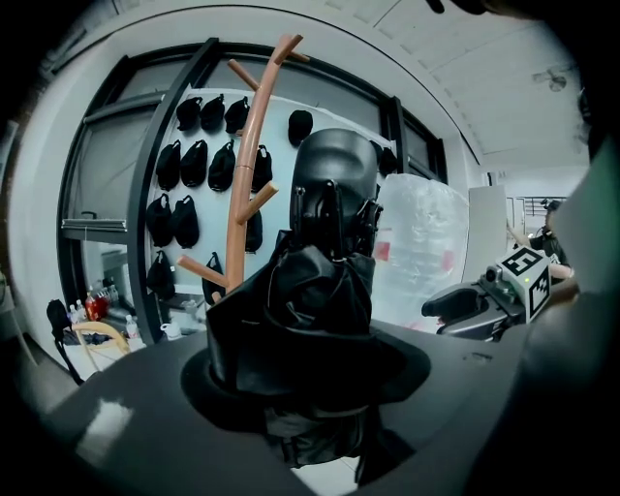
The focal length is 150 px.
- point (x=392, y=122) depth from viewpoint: 100 centimetres
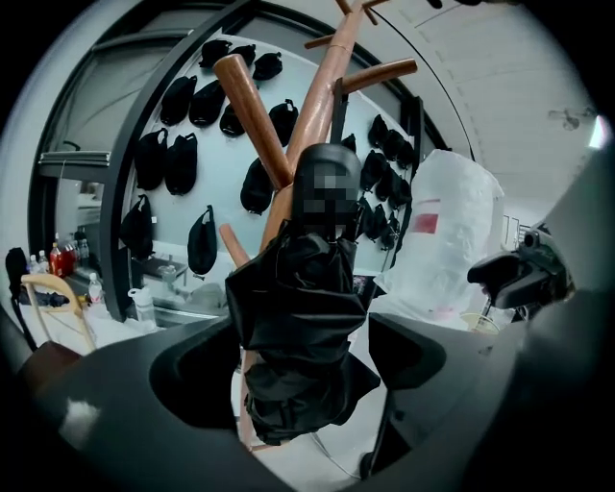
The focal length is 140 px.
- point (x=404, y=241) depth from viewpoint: 41 centimetres
